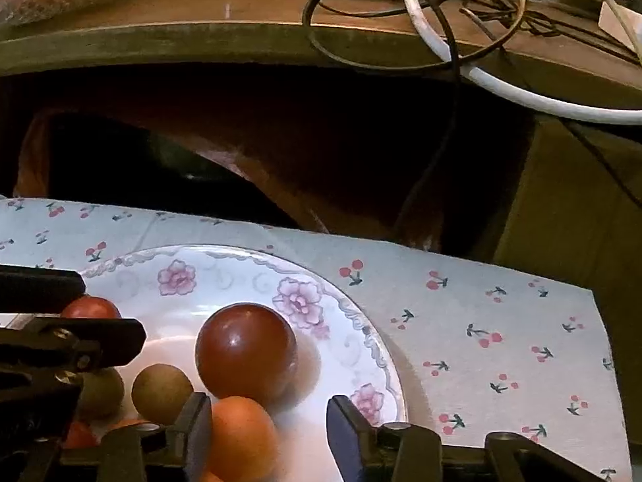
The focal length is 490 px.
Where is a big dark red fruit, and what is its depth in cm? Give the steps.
Pixel: (245, 354)
Endpoints: (195, 344), (296, 359)
Span in pixels = sqrt((296 - 195)^2 + (359 - 344)^2) = 102 px
Real span: about 4.0 cm
Depth = focal length * real span / span in pixels = 490 * 4.0 / 102 = 19.2 cm
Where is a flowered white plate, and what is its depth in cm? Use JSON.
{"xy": [372, 337], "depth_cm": 19.1}
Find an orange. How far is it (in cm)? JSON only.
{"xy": [240, 440], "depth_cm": 16.1}
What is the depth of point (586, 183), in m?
0.218
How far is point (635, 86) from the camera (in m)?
0.183
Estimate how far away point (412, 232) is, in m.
0.371
